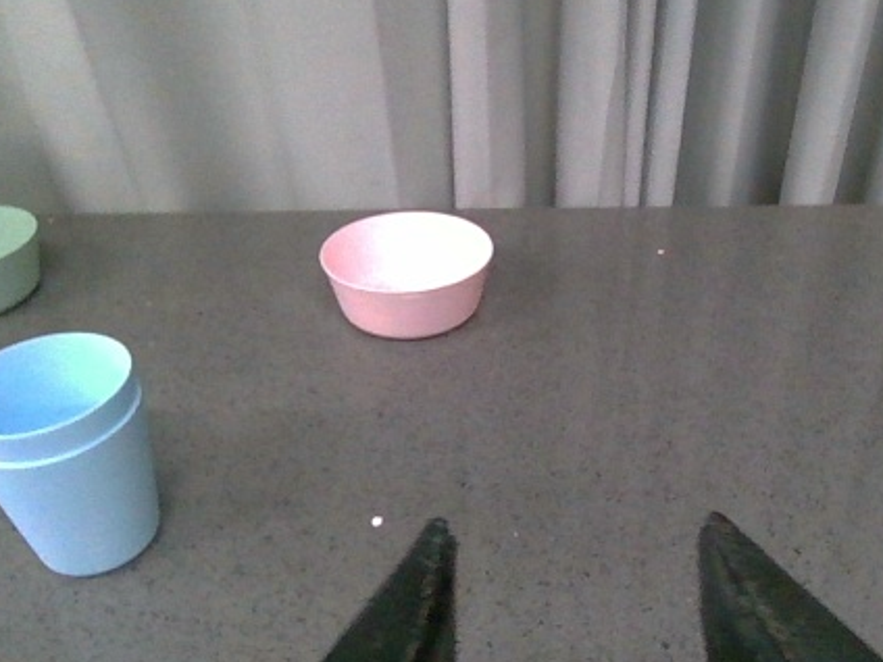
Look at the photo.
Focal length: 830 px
how far do I still have to push forward to be even with the cup at pixel (73, 506)
In mm, please. Use a full sentence. -> The approach-axis offset between the TCP and the cup at pixel (73, 506) is 201mm.
I'm aiming for the cup at pixel (73, 506): left or right from here? Use a full sentence. -> From the hand's current position, the cup at pixel (73, 506) is to the left.
